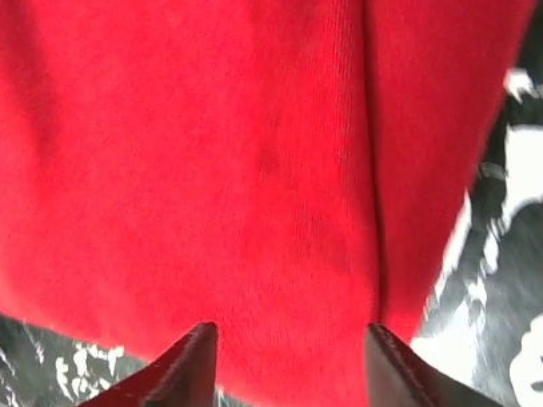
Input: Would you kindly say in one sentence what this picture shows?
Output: A red cloth lies on a black and white patterned surface, with the two dark fingers of a gripper visible at the bottom.
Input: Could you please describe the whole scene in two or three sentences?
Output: A piece of bright red fabric with a fold running along its right side fills most of the view. It rests on a dark surface with irregular white markings, which shows at the right and at the bottom left. Two dark gripper fingers reach in from the bottom edge.
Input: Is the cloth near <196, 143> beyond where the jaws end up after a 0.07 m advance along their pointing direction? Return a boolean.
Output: False
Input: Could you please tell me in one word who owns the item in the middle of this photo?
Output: Unknown
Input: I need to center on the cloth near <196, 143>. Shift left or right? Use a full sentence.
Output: The lateral correction needed for the cloth near <196, 143> is to the left.
